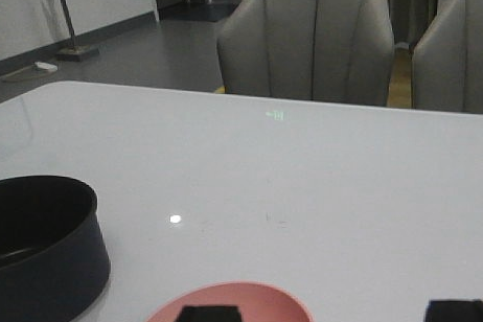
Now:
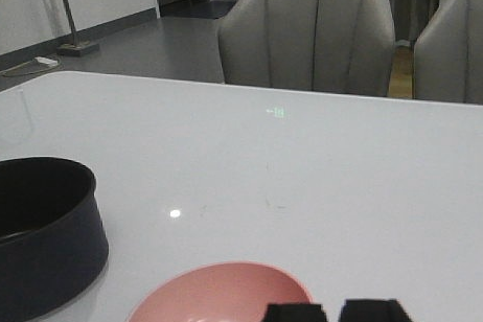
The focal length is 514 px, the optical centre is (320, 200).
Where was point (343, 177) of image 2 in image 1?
[343, 189]
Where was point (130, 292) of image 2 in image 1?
[131, 311]
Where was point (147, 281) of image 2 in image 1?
[148, 300]
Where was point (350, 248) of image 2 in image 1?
[351, 263]
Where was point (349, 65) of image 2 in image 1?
[348, 71]
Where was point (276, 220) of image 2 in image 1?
[276, 234]
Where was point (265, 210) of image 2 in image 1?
[265, 225]
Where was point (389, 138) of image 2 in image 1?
[389, 149]
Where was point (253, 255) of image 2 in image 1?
[254, 272]
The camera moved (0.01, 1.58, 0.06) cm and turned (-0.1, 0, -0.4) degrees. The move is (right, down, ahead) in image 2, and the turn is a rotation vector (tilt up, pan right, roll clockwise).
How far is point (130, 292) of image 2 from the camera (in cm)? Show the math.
In image 1: (131, 311)
Lens distortion: small
Without the rotation = (131, 311) rotated by (0.1, 0, 0.4) degrees = (130, 309)
Parallax in y = 309 - 292 = 17 px
Pixels from centre = 309 - 200 = 109 px
Depth = (focal length * move down - pixels from centre * move ahead) / parallax = (514 * 1.58 - 109 * 0.06) / 17 = (812.12 - 6.54) / 17 = 805.58 / 17 = 47.4 cm
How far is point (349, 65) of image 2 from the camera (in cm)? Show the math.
In image 1: (348, 71)
Lens distortion: small
Without the rotation = (348, 71) rotated by (0.1, 0, 0.4) degrees = (349, 70)
Parallax in y = 70 - 65 = 5 px, too small to triangulate
Depth by eye: about 136.3 cm
